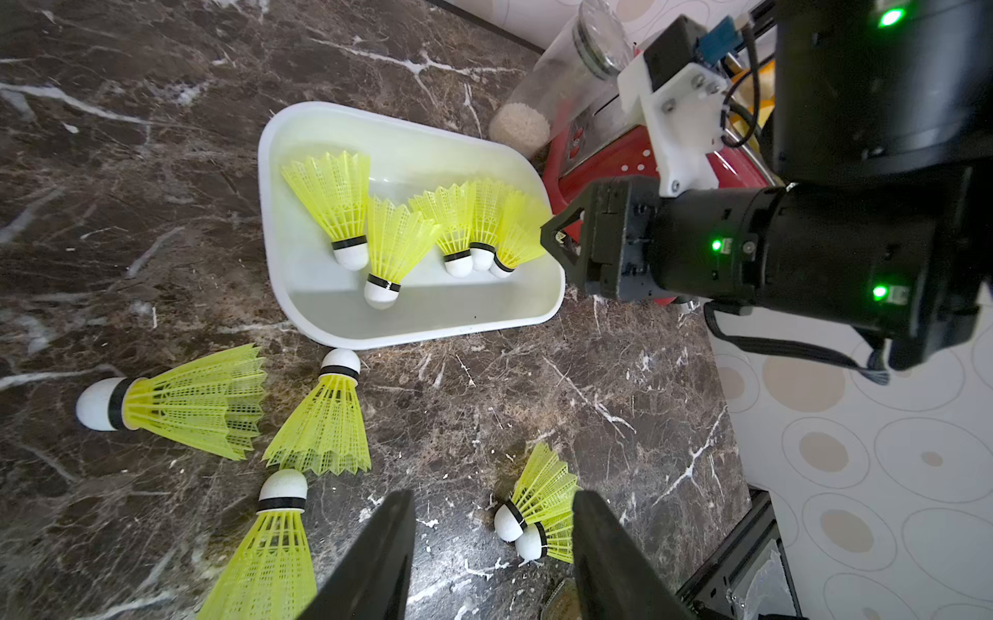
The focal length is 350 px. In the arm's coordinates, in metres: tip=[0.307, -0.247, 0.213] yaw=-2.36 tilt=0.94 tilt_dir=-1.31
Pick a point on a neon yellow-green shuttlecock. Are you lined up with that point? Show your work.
Neon yellow-green shuttlecock: at (318, 442)
Going straight down, the gripper lands at: (346, 460)
Gap right in the image: about -0.022 m
Gap up in the image: about 0.012 m
Image right, in the arm's axes = (cos(yaw), sin(yaw)) = (cos(-2.36), sin(-2.36)) = (-0.710, -0.704)
Image up, in the arm's axes = (-sin(yaw), cos(yaw)) = (0.704, -0.710)
Move = gap right * image right + gap up * image up = -0.022 * (-0.710, -0.704) + 0.012 * (0.704, -0.710) = (0.024, 0.007) m
Goal = tip + move = (0.307, -0.247) + (0.024, 0.007) = (0.331, -0.240) m
Distance to move = sqrt(0.024^2 + 0.007^2) = 0.025 m
Lined up (within 0.02 m)? 0.025 >= 0.02, so no
